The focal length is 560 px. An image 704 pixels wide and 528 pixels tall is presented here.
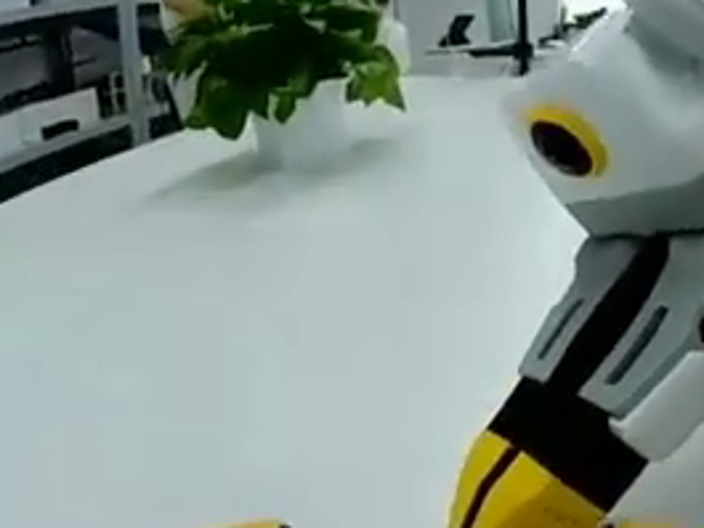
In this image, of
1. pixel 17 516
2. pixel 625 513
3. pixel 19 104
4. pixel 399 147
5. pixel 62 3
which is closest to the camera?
pixel 625 513

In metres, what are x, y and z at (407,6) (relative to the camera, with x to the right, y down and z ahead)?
(0.472, -2.605, 5.253)

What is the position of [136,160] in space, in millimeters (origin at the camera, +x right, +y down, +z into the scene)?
(-444, -206, 1073)

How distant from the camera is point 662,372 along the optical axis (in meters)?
0.124

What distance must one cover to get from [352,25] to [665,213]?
699 millimetres

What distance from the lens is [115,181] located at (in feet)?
3.063

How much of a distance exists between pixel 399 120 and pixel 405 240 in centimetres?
64.4

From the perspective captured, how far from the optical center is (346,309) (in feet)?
1.373

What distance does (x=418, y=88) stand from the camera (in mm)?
1616

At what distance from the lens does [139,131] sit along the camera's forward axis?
7.764ft

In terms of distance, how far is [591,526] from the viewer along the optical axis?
0.440 ft

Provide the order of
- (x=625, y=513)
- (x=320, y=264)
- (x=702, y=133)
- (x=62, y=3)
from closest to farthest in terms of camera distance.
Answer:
(x=702, y=133)
(x=625, y=513)
(x=320, y=264)
(x=62, y=3)

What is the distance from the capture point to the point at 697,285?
5.05 inches

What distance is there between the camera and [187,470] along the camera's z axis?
0.277 metres

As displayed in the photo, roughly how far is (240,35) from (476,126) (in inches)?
20.10

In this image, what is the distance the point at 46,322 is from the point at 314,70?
0.482 m

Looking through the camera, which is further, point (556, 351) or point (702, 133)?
point (556, 351)

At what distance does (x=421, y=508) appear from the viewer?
0.238m

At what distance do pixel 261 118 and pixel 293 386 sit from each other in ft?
1.748

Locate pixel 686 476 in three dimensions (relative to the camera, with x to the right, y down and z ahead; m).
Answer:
(0.156, 0.104, 0.220)

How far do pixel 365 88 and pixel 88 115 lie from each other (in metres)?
2.051

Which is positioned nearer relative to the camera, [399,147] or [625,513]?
[625,513]

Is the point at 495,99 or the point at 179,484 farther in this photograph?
the point at 495,99
